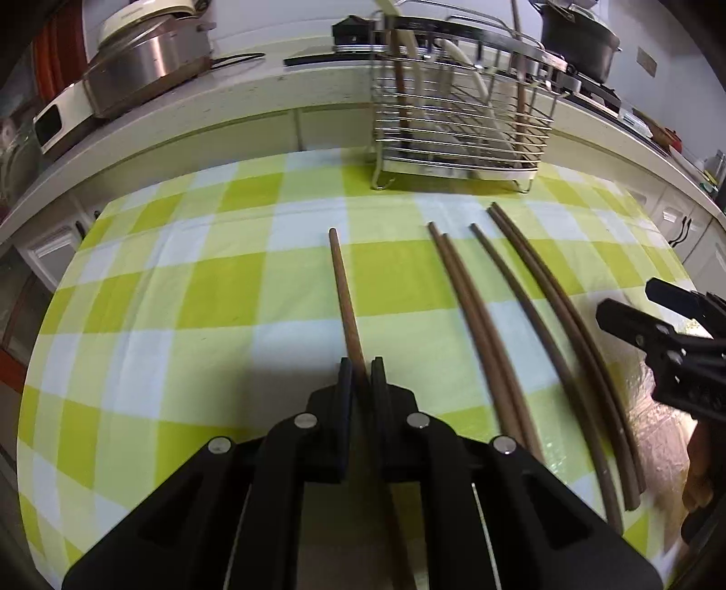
viewer distance to the point at (x=464, y=178) (cm): 20.3
the point at (x=357, y=443) range from camera (cm): 11.1
camera-to-point at (x=331, y=513) distance (cm): 9.2
